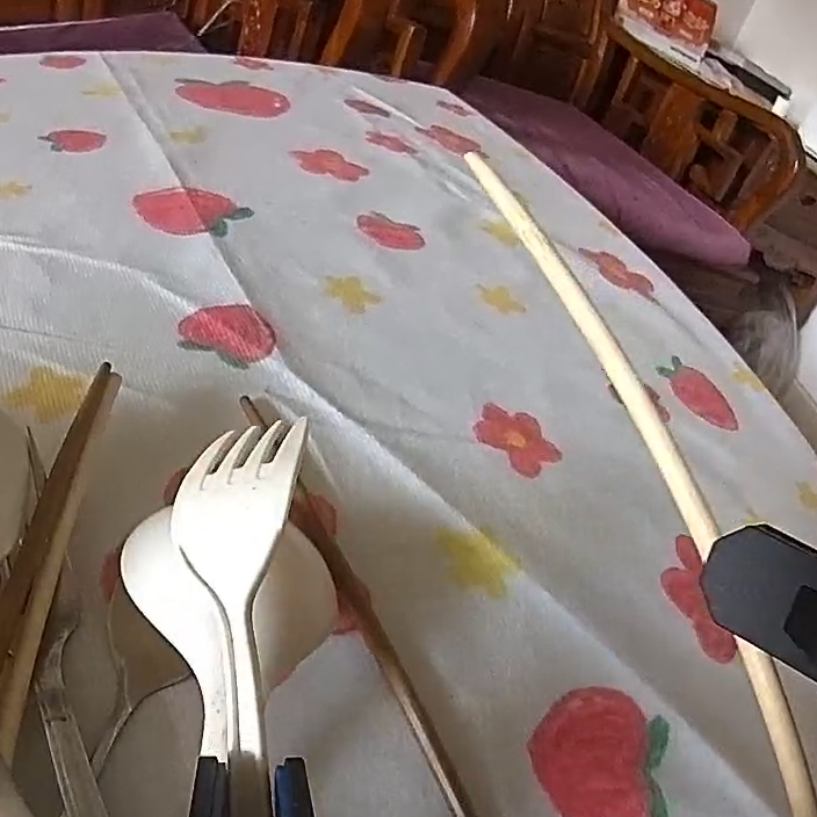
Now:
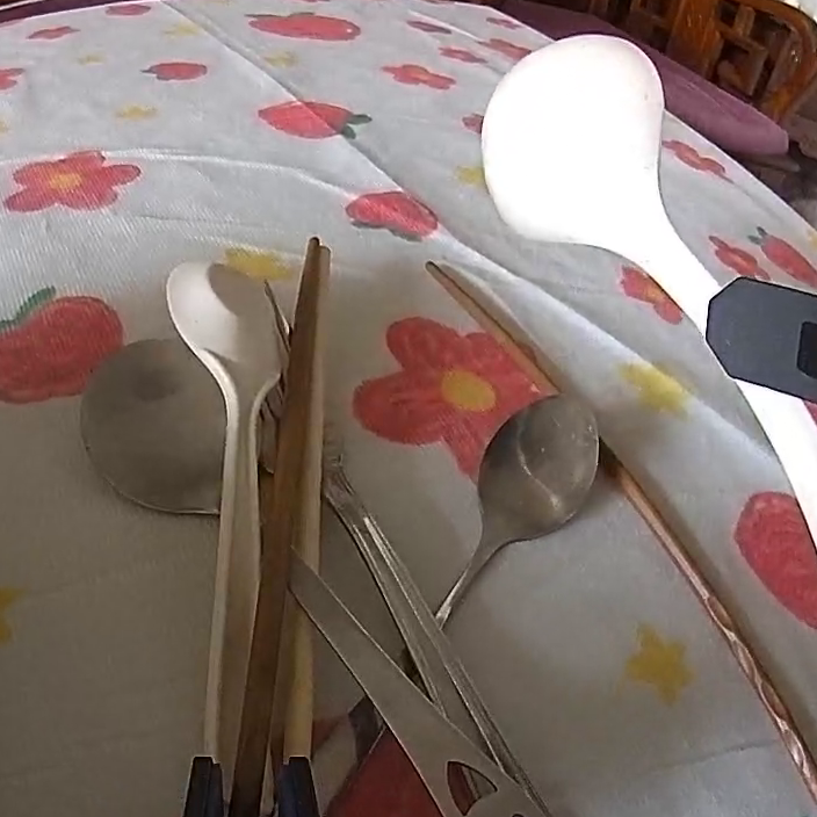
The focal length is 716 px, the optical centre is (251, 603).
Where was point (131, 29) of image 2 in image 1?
[54, 85]
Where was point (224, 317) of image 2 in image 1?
out of view
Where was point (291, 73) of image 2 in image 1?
[190, 153]
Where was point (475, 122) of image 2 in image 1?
[371, 223]
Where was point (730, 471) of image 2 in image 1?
[545, 663]
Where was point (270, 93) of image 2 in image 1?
[157, 175]
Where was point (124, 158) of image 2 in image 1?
out of view
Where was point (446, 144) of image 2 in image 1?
[326, 248]
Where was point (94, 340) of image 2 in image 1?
out of view
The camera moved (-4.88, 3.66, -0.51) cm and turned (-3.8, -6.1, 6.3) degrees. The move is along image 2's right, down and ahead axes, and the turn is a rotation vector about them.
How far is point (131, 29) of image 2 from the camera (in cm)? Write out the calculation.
In image 1: (54, 85)
Lens distortion: too large to triangulate
Estimated depth ≈ 36.3 cm
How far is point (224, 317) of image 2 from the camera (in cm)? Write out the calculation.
In image 1: out of view, so can't triangulate
Estimated depth ≈ 16.3 cm
